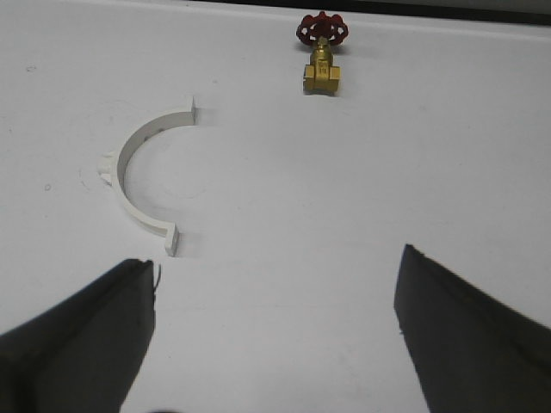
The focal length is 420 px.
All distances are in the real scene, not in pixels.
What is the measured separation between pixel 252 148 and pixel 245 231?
8.3cm

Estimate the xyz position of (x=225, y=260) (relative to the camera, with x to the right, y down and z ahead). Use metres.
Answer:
(-0.042, 0.059, 0.344)

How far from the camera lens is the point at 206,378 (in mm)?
302

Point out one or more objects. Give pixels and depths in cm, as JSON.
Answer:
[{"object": "white table", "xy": [284, 216], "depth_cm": 36.4}, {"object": "brass valve", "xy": [323, 72], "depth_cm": 41.4}]

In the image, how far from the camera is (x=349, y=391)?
0.994 feet

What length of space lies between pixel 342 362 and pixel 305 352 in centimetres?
2.8

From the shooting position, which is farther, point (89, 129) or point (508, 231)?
point (89, 129)

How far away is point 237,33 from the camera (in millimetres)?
463

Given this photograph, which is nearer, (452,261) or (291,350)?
(291,350)

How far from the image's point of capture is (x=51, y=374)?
2.64 inches

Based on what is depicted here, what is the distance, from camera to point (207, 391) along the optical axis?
0.298 meters

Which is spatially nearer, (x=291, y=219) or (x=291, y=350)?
(x=291, y=350)

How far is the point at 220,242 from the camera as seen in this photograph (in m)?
0.351

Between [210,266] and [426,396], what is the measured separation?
0.261 m

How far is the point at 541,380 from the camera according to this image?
64 mm

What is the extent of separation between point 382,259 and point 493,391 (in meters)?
0.282

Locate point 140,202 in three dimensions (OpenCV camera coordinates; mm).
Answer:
(-117, 13, 365)

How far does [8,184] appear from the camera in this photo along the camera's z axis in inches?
14.37
